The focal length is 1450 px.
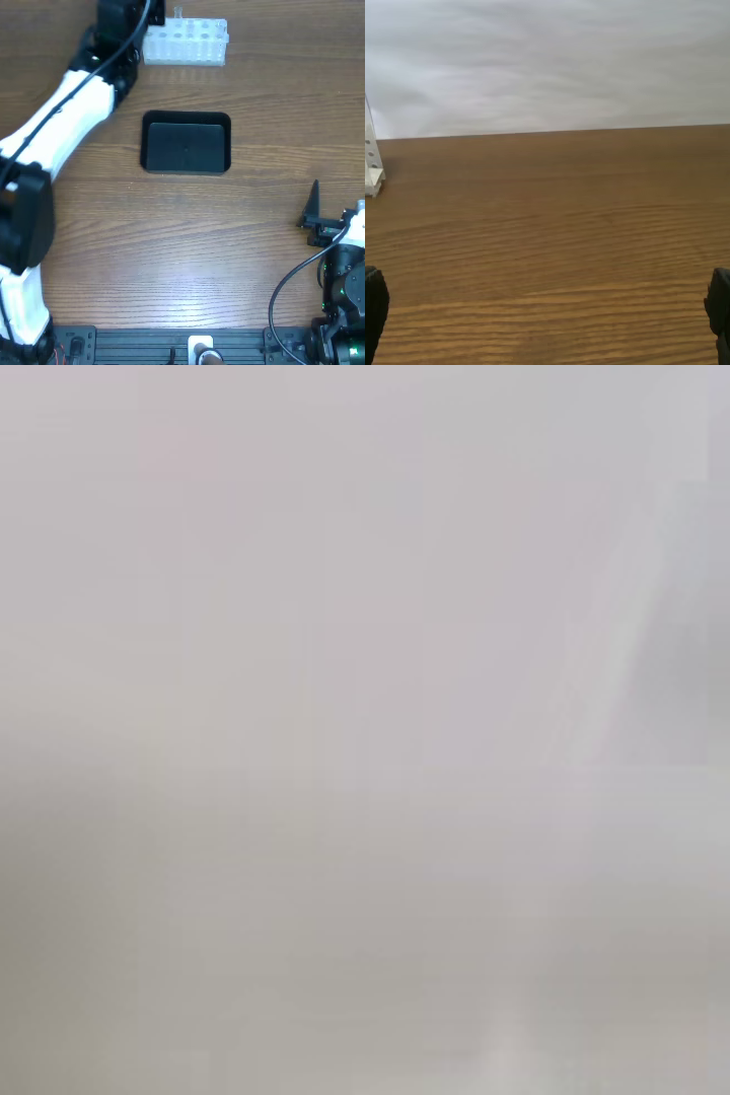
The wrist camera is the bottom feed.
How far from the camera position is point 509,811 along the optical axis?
0.328 m

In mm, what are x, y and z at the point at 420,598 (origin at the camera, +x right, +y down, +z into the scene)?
(10, -26, 286)

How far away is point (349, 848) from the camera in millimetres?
323

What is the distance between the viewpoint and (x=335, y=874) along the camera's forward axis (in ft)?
1.074

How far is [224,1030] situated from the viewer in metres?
0.352

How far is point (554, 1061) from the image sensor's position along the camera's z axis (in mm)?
387

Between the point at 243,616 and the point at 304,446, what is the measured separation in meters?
0.037

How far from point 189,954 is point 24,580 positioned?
109mm

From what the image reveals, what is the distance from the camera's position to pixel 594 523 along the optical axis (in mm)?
285

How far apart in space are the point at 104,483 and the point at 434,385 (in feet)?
0.197

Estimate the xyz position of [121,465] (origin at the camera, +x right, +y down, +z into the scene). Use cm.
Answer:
(-4.3, -4.7, 25.2)

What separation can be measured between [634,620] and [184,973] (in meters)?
0.127

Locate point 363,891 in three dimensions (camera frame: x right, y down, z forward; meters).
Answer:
(-0.002, 0.037, 0.332)

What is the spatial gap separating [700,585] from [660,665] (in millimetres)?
20

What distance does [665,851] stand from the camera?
0.347 metres

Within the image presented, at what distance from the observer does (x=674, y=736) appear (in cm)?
32.4

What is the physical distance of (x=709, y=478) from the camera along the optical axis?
285 mm
